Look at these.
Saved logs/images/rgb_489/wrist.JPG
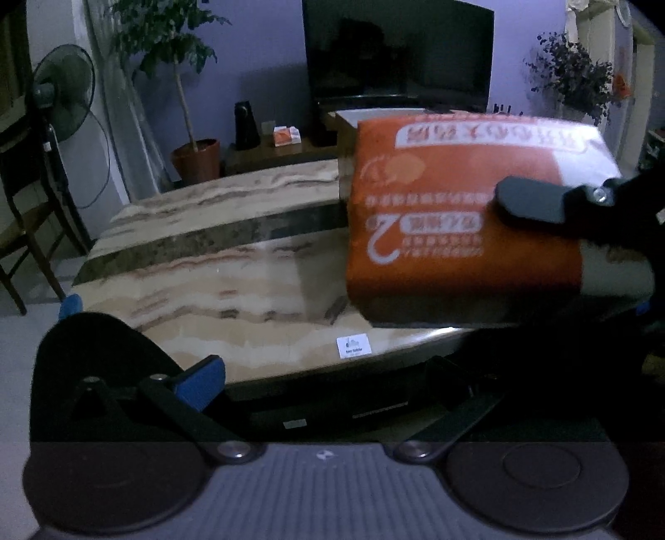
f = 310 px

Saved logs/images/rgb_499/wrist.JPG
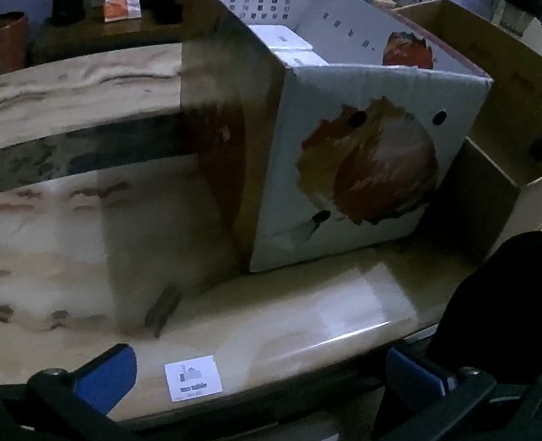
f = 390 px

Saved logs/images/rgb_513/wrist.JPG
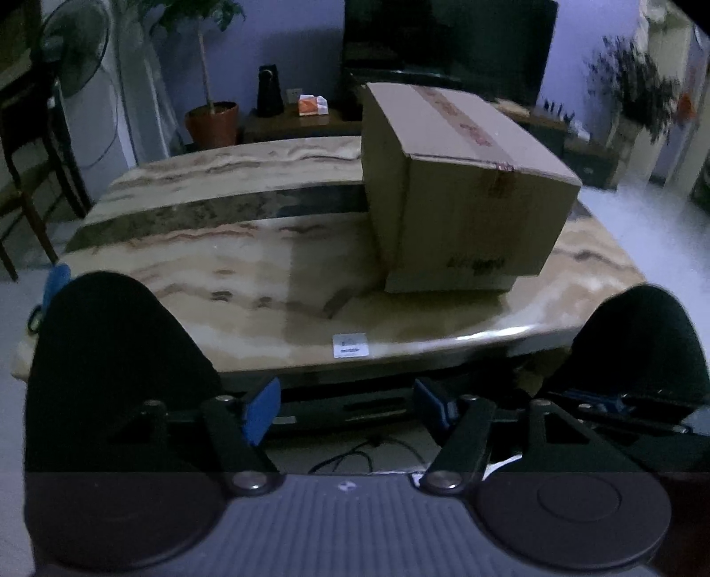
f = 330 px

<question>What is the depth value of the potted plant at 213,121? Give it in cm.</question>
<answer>112.6 cm.</answer>
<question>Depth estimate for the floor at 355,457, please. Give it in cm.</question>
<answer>69.0 cm.</answer>
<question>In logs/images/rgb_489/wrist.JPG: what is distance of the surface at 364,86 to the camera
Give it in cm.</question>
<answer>132.1 cm.</answer>
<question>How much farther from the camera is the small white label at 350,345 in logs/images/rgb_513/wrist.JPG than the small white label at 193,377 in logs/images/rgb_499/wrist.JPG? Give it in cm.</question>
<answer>11.9 cm.</answer>
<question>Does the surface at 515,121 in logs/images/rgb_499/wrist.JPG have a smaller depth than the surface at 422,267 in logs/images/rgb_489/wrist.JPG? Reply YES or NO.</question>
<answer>NO.</answer>
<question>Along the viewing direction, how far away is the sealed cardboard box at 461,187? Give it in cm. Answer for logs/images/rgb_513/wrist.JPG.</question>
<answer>30.5 cm.</answer>
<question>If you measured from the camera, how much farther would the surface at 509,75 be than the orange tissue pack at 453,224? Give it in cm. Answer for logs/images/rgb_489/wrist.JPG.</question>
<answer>144.0 cm.</answer>
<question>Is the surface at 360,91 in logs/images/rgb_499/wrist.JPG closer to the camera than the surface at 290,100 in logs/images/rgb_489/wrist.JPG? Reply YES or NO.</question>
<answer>YES.</answer>
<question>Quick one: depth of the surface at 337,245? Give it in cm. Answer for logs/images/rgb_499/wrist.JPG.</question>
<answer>38.7 cm.</answer>
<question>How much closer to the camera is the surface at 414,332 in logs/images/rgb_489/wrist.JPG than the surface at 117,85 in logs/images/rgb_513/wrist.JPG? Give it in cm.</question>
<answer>47.3 cm.</answer>
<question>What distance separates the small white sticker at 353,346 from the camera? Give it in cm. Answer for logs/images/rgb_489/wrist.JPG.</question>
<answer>41.5 cm.</answer>
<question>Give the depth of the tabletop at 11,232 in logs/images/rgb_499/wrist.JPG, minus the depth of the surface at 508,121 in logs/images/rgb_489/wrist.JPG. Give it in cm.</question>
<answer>25.3 cm.</answer>
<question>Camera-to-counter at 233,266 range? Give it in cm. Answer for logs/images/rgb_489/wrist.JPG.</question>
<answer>55.5 cm.</answer>
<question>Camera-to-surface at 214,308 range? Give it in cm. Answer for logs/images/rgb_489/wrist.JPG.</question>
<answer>48.1 cm.</answer>
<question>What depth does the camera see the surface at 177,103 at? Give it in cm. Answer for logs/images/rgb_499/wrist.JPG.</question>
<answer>56.5 cm.</answer>
